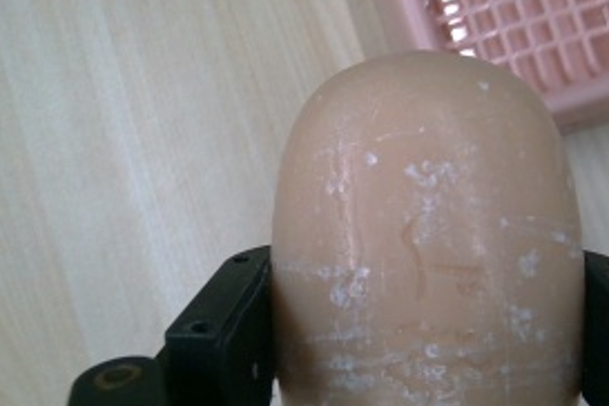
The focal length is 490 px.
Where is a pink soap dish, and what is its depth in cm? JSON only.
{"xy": [585, 34], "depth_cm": 14.2}
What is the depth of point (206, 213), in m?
0.177
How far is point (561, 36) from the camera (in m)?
0.141
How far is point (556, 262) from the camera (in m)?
0.076
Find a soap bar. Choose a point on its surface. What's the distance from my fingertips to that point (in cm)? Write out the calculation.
Where the fingertips would meet: pixel (412, 271), depth ≈ 11.2 cm
Soap bar: pixel (429, 277), depth ≈ 7.0 cm
Forward = object depth - fingertip depth = 7.0 - 11.2 = -4.2 cm
Right of the fingertips ≈ -0.1 cm
Down from the fingertips ≈ -0.1 cm
Total distance = √(forward² + right² + down²) = √((-4.2)² + (-0.1)² + (-0.1)²) = 4.2 cm
